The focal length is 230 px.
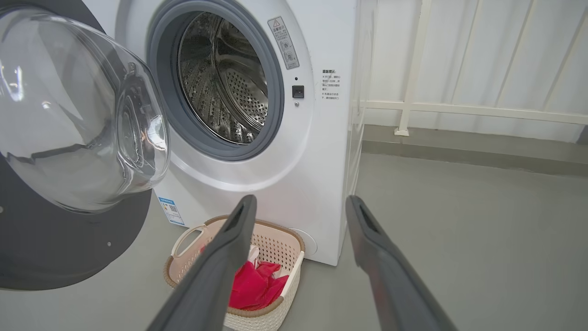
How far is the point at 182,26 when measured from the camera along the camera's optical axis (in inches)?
18.03

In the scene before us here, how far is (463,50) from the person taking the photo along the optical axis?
1015 mm

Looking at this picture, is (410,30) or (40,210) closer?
(40,210)

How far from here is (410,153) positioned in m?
1.150

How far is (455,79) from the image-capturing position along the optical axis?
1080 mm

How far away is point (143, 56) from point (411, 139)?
3.875 feet

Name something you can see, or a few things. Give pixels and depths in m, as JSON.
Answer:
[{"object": "white railing", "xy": [460, 108], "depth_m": 1.090}, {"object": "basket", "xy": [294, 275], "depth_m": 0.444}, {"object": "machine", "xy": [317, 183], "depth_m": 0.479}, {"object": "open door", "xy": [46, 248], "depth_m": 0.263}, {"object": "clothes", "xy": [252, 288], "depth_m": 0.484}]

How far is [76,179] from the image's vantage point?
280 millimetres

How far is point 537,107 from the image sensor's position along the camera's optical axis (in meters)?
1.010

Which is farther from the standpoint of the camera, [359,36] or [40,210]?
[359,36]

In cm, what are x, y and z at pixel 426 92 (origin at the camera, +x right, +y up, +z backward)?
(69.2, 48.0, -115.0)

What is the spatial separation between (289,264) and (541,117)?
52.40 inches

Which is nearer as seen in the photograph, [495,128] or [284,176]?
[284,176]

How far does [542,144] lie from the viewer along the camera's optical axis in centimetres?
105.8

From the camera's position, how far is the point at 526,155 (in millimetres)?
979

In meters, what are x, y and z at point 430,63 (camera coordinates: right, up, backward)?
(0.675, 0.599, -1.085)

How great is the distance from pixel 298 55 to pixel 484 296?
0.691 m

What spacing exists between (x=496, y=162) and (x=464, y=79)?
429 millimetres
